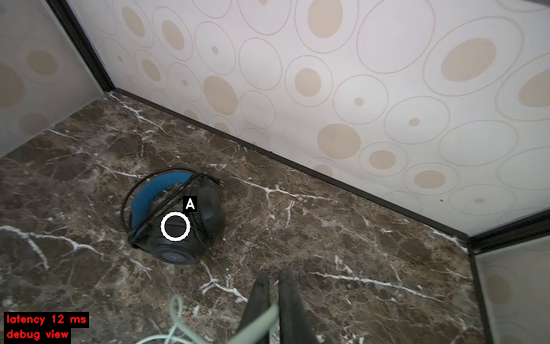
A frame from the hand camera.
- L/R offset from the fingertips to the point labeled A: left 16.1 centimetres
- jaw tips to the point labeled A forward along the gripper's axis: 18.5 centimetres
